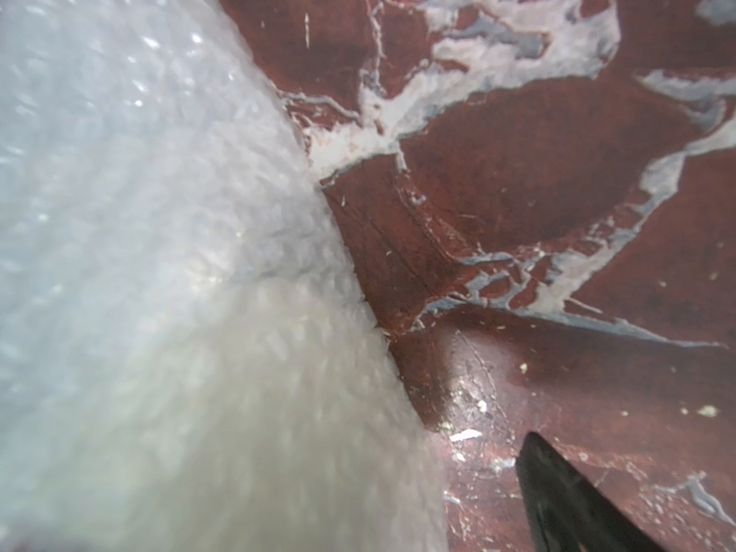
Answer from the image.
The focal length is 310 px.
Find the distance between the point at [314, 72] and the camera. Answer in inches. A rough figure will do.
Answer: 4 inches.
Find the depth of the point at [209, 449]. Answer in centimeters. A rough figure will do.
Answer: 8 centimeters.
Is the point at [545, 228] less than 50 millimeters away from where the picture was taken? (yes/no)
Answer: No.
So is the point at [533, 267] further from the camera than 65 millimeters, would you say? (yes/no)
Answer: Yes.
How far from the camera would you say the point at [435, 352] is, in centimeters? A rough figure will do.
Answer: 12 centimeters.
